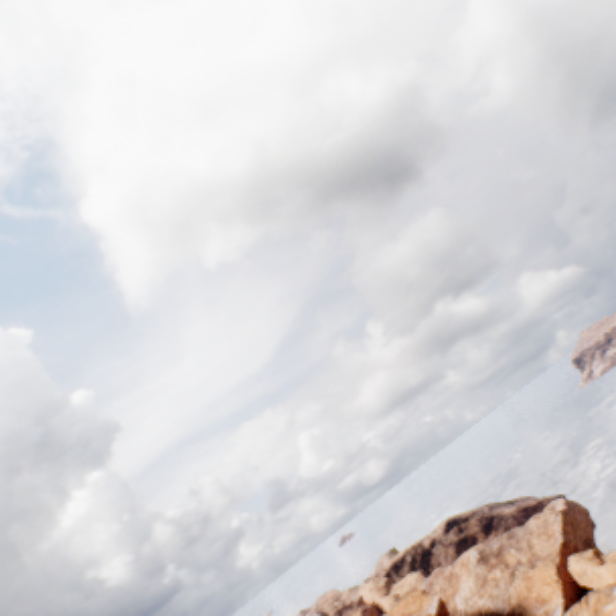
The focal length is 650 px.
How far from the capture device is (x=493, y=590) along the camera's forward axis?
2960 inches

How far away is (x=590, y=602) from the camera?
25043mm

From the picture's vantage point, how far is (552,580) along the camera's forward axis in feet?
217

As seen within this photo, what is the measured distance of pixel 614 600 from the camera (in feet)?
79.0
